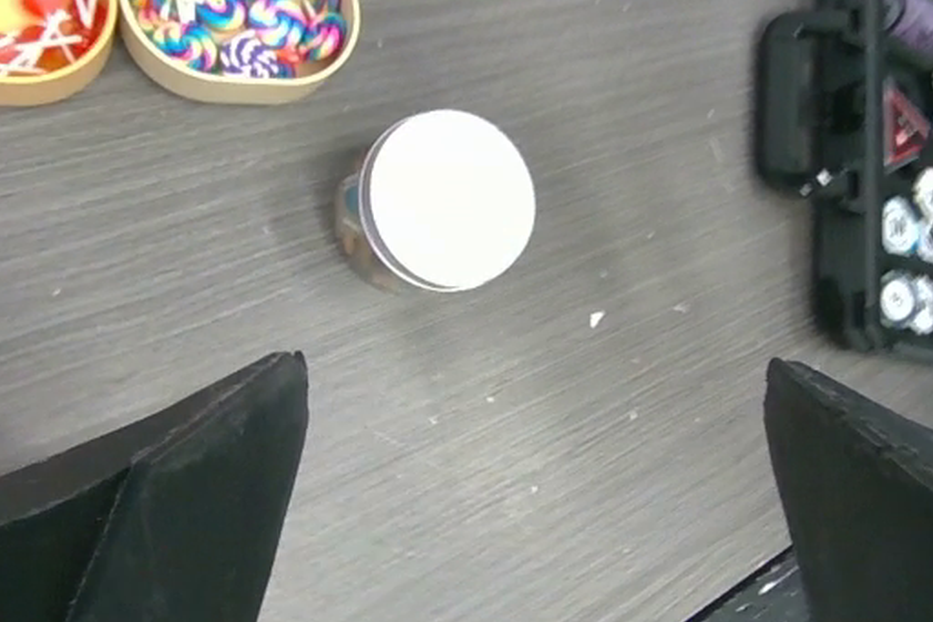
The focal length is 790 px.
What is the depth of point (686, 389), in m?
0.499
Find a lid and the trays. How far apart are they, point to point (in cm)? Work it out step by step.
Lid: at (451, 199), depth: about 36.0 cm
Trays: at (11, 93), depth: about 31.1 cm
Gap in the image plane: about 17.4 cm
Depth gap = 36.0 - 31.1 = 4.9 cm
Total distance = sqrt(gap in the image plane^2 + depth gap^2) = sqrt(17.4^2 + 4.9^2) = 18.1 cm
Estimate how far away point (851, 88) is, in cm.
54.3
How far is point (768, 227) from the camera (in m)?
0.551
